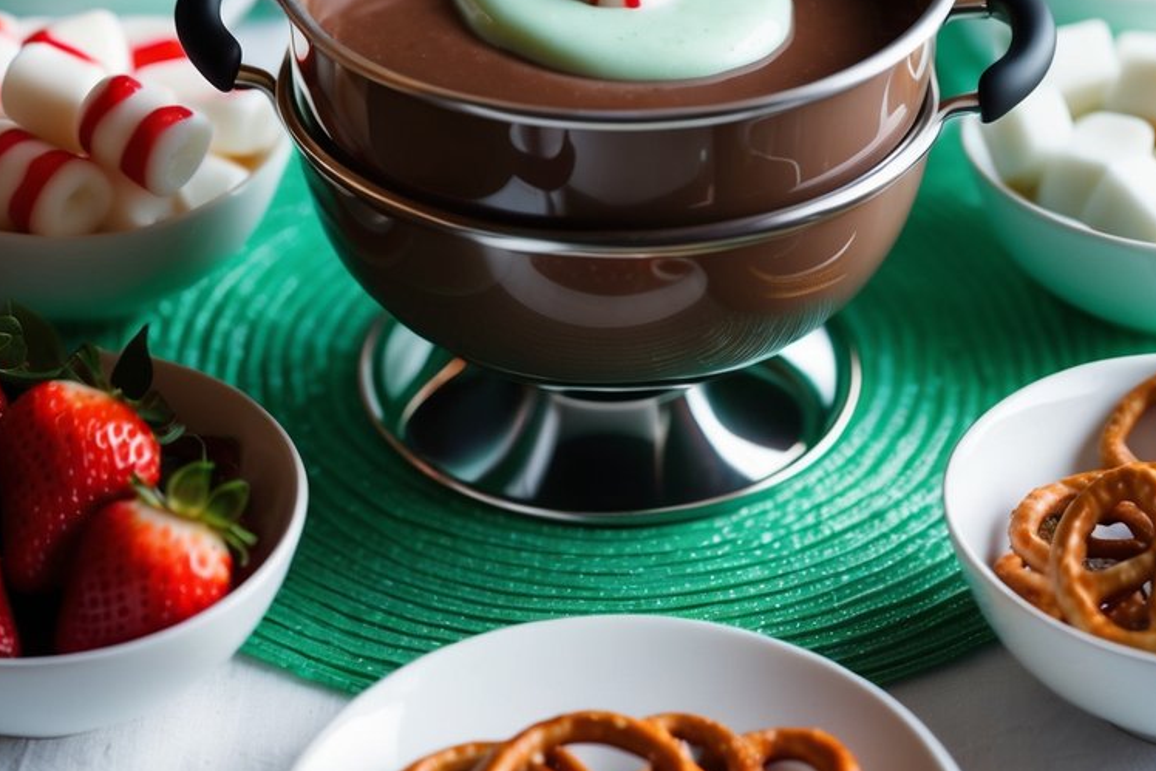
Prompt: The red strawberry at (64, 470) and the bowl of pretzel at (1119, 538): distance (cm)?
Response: The straight-line distance between the red strawberry at (64, 470) and the bowl of pretzel at (1119, 538) is 26.2 centimeters.

